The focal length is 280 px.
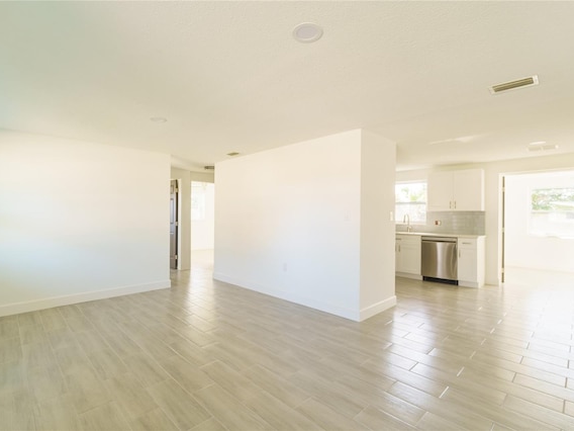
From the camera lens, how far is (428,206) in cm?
633

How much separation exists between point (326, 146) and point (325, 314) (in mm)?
2320

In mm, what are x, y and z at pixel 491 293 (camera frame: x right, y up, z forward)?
(3568, -1367, 5062)

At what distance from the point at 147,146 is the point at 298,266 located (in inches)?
124

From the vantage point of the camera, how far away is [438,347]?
2924 mm

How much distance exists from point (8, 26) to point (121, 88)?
2.74ft

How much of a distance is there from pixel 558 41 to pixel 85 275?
19.0 ft

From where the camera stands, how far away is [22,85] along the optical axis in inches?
94.8

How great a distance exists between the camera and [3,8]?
1495mm

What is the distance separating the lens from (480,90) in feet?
8.20

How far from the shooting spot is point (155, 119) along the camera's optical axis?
3.29 m

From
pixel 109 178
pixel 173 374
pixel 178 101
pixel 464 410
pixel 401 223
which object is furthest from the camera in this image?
pixel 401 223

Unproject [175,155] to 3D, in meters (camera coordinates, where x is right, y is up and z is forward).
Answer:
(-2.09, 1.13, 5.24)

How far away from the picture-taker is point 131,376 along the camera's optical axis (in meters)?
2.28

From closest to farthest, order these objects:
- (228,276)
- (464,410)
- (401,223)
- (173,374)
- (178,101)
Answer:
(464,410) → (173,374) → (178,101) → (228,276) → (401,223)

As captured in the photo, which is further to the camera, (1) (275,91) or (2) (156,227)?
(2) (156,227)

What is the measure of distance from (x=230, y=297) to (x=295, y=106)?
10.2 feet

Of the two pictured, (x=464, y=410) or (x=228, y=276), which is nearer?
(x=464, y=410)

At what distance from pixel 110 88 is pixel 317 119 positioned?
2082 mm

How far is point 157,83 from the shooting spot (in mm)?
2357

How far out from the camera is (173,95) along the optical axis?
2600 millimetres

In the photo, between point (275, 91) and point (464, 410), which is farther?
point (275, 91)

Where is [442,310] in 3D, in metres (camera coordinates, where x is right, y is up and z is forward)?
(2.21, -1.35, 4.11)
